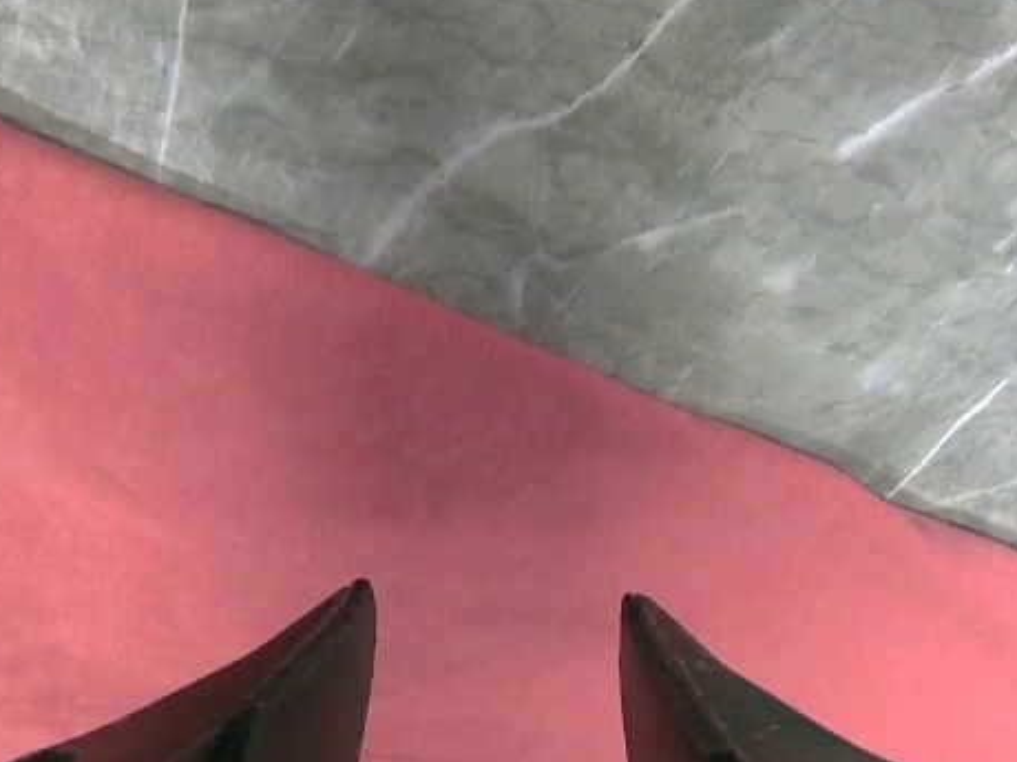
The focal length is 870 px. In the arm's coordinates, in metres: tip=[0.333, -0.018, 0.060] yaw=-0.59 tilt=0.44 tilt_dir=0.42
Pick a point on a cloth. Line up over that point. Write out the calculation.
Cloth: pixel (127, 422)
Where the gripper would land: (450, 479)
Error right in the image ~ -0.064 m
Error up in the image ~ 0.020 m
Image right, in the arm's axes = (cos(yaw), sin(yaw)) = (cos(-0.59), sin(-0.59)) = (0.831, -0.556)
Image up, in the arm's axes = (-sin(yaw), cos(yaw)) = (0.556, 0.831)
Move = error right * image right + error up * image up = -0.064 * (0.831, -0.556) + 0.020 * (0.556, 0.831) = (-0.042, 0.052) m
New position = tip + move = (0.333, -0.018) + (-0.042, 0.052) = (0.291, 0.034) m
Length of the move = sqrt((-0.042)**2 + 0.052**2) = 0.067 m
Lined up already (within 0.02 m)? 0.067 >= 0.02, so no
